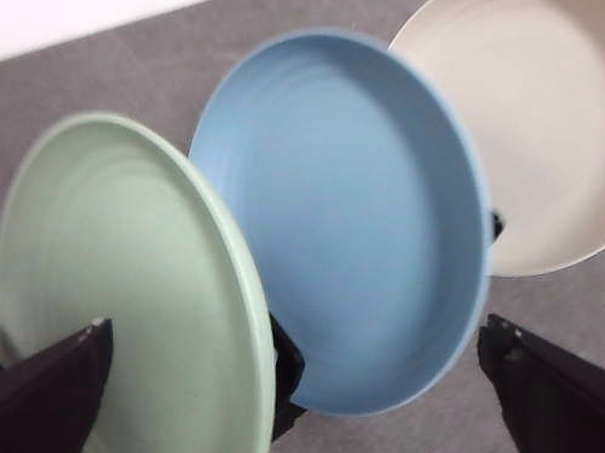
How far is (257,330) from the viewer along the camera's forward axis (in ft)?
0.618

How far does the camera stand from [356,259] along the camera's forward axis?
30.0cm

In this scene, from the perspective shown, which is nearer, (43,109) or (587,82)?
(587,82)

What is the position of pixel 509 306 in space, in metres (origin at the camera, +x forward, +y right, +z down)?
(0.392, 0.147, 0.057)

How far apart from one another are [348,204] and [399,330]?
0.074 metres

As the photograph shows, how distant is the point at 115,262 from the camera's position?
0.261 meters

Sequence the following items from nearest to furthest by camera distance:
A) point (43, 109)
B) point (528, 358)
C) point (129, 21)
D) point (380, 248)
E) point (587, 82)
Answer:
point (528, 358) → point (380, 248) → point (587, 82) → point (43, 109) → point (129, 21)

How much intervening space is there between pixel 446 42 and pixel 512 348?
31.3 cm

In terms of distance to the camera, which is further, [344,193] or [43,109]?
[43,109]

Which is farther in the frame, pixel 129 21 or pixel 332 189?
pixel 129 21

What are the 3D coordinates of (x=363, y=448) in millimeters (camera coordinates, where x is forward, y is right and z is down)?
(327, 36, 132)

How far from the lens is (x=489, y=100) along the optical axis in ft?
1.237

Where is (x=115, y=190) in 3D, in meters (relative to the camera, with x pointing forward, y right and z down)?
(0.254, -0.087, -0.017)

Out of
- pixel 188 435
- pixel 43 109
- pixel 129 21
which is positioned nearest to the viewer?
pixel 188 435

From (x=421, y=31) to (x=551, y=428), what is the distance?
1.081ft

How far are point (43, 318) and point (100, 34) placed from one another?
0.354m

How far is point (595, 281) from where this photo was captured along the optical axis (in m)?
0.412

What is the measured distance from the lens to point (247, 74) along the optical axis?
310mm

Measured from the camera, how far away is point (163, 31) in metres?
0.557

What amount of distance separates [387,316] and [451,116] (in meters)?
0.109

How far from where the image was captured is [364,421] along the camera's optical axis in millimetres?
336

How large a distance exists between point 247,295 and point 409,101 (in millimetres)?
121

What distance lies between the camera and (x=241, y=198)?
0.346m
